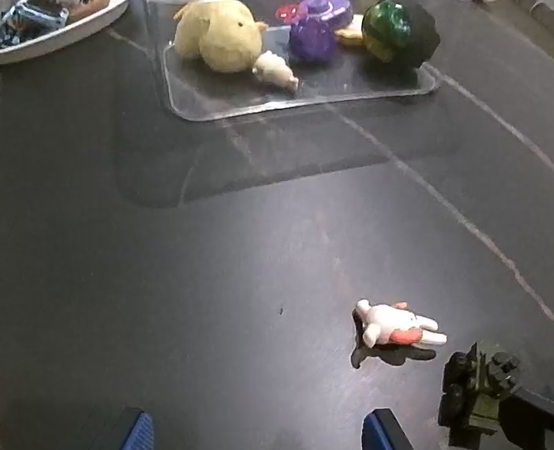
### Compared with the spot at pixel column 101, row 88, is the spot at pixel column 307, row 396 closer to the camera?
Yes

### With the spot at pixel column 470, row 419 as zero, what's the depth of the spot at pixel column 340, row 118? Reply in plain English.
The offset in depth of the spot at pixel column 340, row 118 relative to the spot at pixel column 470, row 419 is 0.145 meters.

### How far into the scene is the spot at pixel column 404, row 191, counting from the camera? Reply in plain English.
The distance from the camera to the spot at pixel column 404, row 191 is 0.255 meters.

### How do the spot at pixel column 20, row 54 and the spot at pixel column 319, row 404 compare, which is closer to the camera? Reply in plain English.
Weighing the spot at pixel column 20, row 54 against the spot at pixel column 319, row 404 for camera distance, the nearer is the spot at pixel column 319, row 404.

